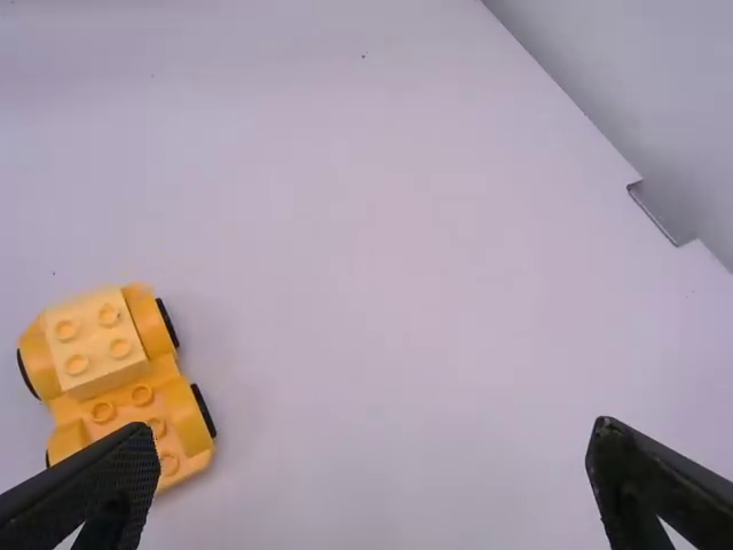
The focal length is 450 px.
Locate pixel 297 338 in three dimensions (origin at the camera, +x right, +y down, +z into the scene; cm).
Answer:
(-3.9, 3.2, 24.5)

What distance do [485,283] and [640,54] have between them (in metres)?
0.27

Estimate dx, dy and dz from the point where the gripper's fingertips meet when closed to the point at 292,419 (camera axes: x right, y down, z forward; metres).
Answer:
(-0.038, 0.035, 0.129)

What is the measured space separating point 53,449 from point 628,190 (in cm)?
42.3

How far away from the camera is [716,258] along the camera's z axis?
1.187 feet

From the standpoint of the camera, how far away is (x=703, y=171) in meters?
0.37

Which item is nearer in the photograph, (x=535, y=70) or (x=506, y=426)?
(x=506, y=426)

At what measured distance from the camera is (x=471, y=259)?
0.30 meters

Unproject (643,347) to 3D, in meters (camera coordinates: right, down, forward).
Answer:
(0.183, 0.045, 0.296)

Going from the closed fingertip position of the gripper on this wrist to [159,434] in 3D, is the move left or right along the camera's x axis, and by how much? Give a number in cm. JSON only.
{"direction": "left", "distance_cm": 8.6}

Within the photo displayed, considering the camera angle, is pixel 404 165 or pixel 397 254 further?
pixel 404 165

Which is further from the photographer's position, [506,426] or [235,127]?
[235,127]

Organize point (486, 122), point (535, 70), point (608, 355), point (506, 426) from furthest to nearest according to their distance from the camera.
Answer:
point (535, 70) → point (486, 122) → point (608, 355) → point (506, 426)

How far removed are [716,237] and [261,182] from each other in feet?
1.22

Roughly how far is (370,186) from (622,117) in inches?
10.58

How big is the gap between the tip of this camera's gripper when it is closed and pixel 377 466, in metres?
0.14

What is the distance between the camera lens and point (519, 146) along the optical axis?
0.37 meters

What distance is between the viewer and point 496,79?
0.41 m

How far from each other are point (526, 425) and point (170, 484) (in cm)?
18.3

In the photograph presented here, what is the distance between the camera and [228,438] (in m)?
0.21

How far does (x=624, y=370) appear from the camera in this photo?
0.931ft

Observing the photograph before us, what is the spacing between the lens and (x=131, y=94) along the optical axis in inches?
11.96

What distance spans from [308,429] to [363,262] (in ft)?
0.34

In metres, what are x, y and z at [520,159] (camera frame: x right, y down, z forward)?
(0.124, -0.098, 0.363)

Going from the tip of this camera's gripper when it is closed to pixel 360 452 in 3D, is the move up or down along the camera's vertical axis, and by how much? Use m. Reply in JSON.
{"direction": "down", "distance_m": 0.051}

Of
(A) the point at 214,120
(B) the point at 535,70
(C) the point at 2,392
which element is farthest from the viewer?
(B) the point at 535,70

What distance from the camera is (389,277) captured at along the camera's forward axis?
27.8 cm
